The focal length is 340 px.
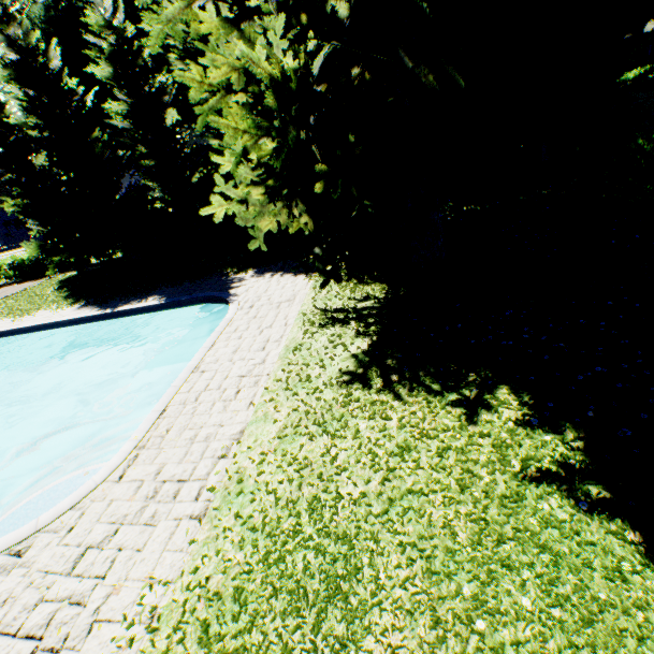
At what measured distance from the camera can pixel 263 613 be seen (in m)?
3.94

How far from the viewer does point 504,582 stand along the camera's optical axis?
11.9 feet

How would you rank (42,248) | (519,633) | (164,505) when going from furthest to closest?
1. (42,248)
2. (164,505)
3. (519,633)

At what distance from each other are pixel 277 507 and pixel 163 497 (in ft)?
7.03

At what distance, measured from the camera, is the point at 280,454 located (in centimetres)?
588

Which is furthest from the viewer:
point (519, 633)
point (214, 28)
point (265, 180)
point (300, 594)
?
point (265, 180)

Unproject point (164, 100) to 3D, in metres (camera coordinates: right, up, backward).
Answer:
(-8.78, 12.25, -18.61)

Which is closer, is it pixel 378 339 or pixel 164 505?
pixel 164 505

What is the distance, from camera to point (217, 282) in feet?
48.8

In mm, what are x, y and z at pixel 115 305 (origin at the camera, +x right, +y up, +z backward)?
(-9743, 979, -15767)

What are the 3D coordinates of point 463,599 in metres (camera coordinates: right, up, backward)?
(1.43, -2.87, -3.60)

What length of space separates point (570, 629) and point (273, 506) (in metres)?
3.60

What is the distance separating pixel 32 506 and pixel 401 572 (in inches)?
269

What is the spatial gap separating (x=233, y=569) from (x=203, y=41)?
772 inches

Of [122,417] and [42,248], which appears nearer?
[122,417]

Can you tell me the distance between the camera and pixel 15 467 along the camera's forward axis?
1114 cm

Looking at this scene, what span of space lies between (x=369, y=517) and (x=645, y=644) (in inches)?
107

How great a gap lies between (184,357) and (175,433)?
7.96 metres

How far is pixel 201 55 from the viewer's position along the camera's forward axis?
53.9 feet

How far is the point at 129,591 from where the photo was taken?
452 centimetres

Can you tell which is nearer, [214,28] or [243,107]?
[214,28]

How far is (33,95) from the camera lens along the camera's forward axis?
18.1 meters

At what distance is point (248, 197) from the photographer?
8108 mm
